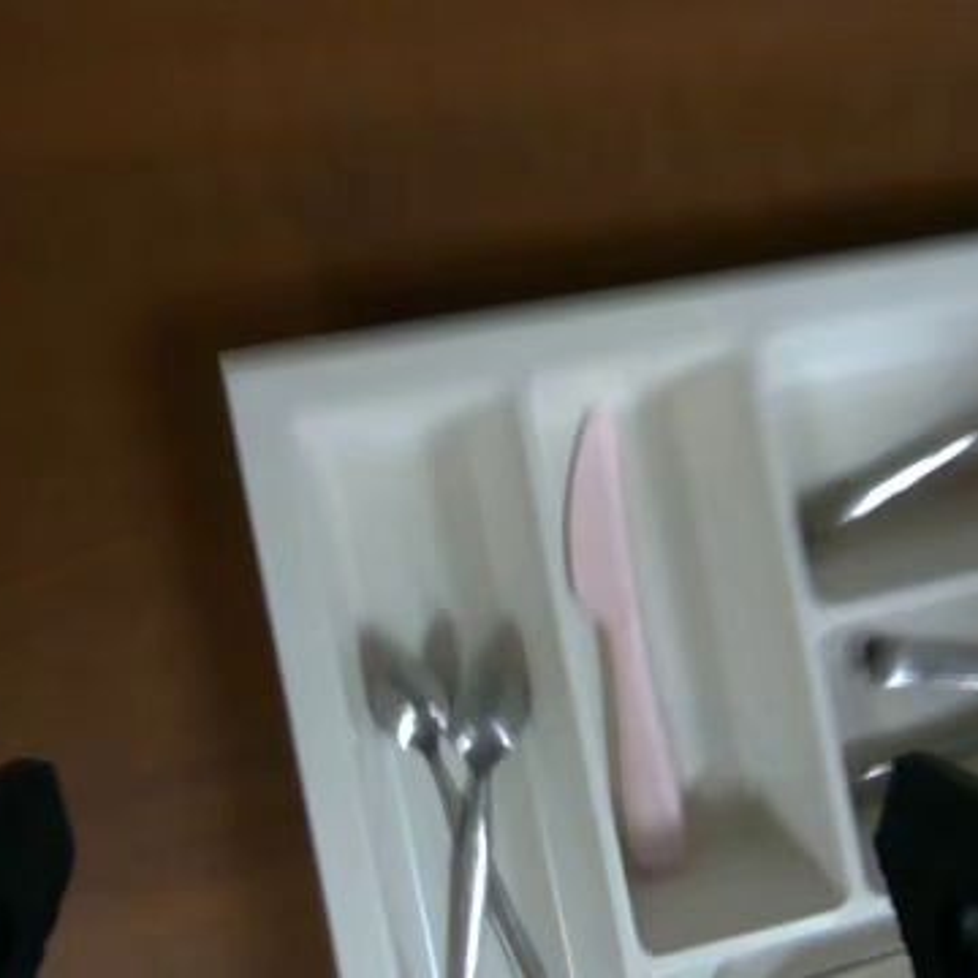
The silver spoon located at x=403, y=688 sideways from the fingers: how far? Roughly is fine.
Left: 29 mm

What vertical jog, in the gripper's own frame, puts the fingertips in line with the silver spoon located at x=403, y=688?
Down: 139 mm

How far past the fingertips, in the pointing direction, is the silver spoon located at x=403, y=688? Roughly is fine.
192 mm

